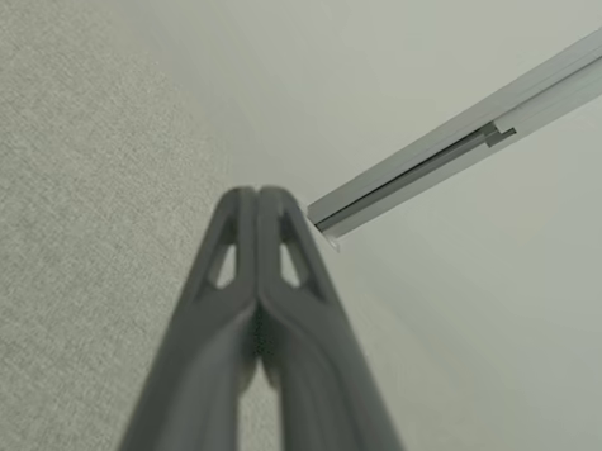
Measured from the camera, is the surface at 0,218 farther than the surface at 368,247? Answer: No.
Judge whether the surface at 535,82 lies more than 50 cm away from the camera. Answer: Yes.
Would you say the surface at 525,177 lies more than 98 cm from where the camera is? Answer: No.
